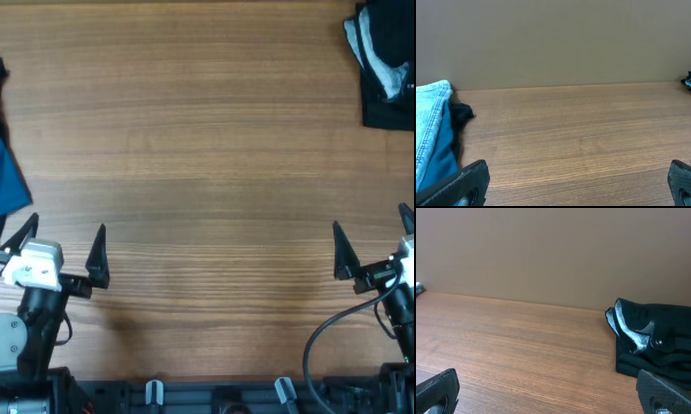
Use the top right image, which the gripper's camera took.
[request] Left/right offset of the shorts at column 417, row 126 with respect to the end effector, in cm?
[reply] Just about 28.6 centimetres to the left.
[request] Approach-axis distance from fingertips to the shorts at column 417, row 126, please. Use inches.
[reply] Roughly 7.9 inches ahead of the tips.
